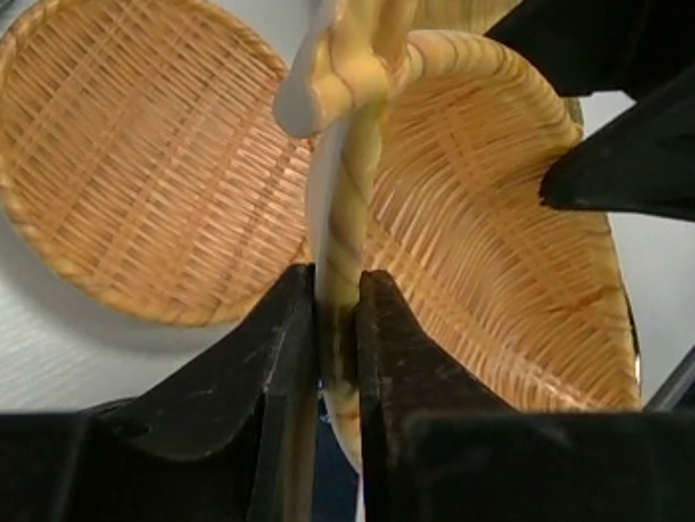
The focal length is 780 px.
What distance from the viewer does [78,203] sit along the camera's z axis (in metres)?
0.338

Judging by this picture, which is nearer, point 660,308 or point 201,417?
point 201,417

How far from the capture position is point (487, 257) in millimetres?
221

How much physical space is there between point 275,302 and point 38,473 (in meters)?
0.089

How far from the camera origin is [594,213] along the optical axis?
0.231 m

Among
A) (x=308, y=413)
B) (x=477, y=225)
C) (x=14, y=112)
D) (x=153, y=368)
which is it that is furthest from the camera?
(x=153, y=368)

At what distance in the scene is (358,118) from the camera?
0.117 m

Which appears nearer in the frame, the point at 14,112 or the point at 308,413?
the point at 308,413

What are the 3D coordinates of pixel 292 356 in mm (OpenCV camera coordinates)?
(-7, 12, 101)

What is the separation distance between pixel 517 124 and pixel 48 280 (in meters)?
0.223

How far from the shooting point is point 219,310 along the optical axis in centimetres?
35.9

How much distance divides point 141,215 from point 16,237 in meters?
0.054

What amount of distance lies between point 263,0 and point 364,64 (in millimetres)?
372

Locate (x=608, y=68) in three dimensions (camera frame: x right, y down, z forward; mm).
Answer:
(93, -68, 268)

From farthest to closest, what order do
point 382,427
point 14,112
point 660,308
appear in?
point 660,308 → point 14,112 → point 382,427

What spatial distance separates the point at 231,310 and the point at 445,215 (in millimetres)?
179

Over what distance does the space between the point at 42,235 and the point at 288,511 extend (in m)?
0.264

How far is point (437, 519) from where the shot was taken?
0.105 feet

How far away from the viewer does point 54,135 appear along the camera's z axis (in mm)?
339

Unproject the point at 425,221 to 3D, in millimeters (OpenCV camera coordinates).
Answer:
(20, -11, 201)

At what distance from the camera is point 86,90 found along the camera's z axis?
1.168 feet

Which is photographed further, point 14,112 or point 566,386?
point 14,112

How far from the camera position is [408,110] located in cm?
18.0
